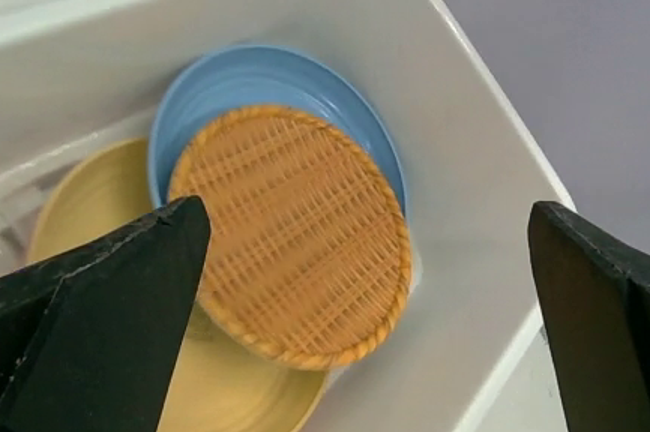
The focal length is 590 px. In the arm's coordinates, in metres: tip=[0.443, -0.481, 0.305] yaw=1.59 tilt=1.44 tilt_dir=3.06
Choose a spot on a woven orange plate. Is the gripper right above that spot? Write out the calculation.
Woven orange plate: pixel (305, 279)
Spot straight below the gripper: (125, 338)
Error right in the image ≈ 0.098 m
Error up in the image ≈ 0.049 m
Image right, in the arm's axes = (cos(yaw), sin(yaw)) = (cos(1.59), sin(1.59)) = (-0.019, 1.000)
Image up, in the arm's axes = (-sin(yaw), cos(yaw)) = (-1.000, -0.019)
Move = error right × image right + error up × image up = 0.098 × (-0.019, 1.000) + 0.049 × (-1.000, -0.019) = (-0.051, 0.097) m
Goal = tip + move = (0.443, -0.481) + (-0.051, 0.097) = (0.392, -0.384) m
Length of the move = √((-0.051)² + 0.097²) = 0.110 m
Lined up (within 0.02 m)? 0.110 ≥ 0.02, so no
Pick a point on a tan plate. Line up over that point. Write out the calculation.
Tan plate: pixel (236, 404)
Spot straight below the gripper: (125, 338)
Error right in the image ≈ 0.080 m
Error up in the image ≈ -0.021 m
Image right, in the arm's axes = (cos(yaw), sin(yaw)) = (cos(1.59), sin(1.59)) = (-0.019, 1.000)
Image up, in the arm's axes = (-sin(yaw), cos(yaw)) = (-1.000, -0.019)
Move = error right × image right + error up × image up = 0.080 × (-0.019, 1.000) + (-0.021) × (-1.000, -0.019) = (0.019, 0.080) m
Goal = tip + move = (0.443, -0.481) + (0.019, 0.080) = (0.462, -0.401) m
Length of the move = √(0.019² + 0.080²) = 0.082 m
Lined up already (within 0.02 m)? 0.082 ≥ 0.02, so no
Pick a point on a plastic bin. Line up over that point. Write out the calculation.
Plastic bin: pixel (29, 89)
Spot straight below the gripper: (125, 338)
Error right in the image ≈ -0.075 m
Error up in the image ≈ 0.096 m
Image right, in the arm's axes = (cos(yaw), sin(yaw)) = (cos(1.59), sin(1.59)) = (-0.019, 1.000)
Image up, in the arm's axes = (-sin(yaw), cos(yaw)) = (-1.000, -0.019)
Move = error right × image right + error up × image up = -0.075 × (-0.019, 1.000) + 0.096 × (-1.000, -0.019) = (-0.095, -0.077) m
Goal = tip + move = (0.443, -0.481) + (-0.095, -0.077) = (0.348, -0.558) m
Length of the move = √((-0.095)² + (-0.077)²) = 0.122 m
Lined up already (within 0.02 m)? 0.122 ≥ 0.02, so no
